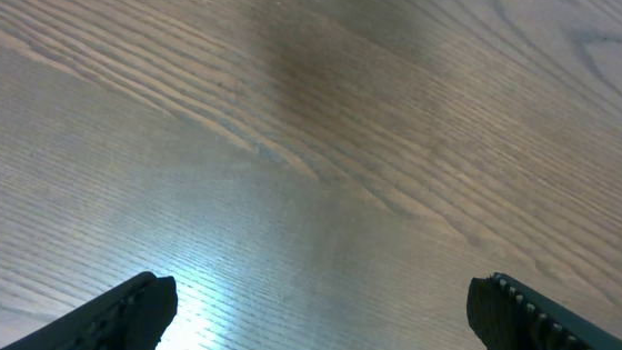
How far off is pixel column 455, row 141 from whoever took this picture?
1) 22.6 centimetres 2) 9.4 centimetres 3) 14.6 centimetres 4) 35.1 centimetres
4
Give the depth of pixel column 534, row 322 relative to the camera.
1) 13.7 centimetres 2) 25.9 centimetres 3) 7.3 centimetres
3
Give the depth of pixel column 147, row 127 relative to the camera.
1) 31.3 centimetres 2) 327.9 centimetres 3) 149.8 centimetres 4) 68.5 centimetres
1
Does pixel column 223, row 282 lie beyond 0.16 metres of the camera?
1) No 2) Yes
2
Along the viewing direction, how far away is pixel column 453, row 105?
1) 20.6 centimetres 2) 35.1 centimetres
2
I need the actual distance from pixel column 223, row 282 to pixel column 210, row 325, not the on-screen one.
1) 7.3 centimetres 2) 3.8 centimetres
2
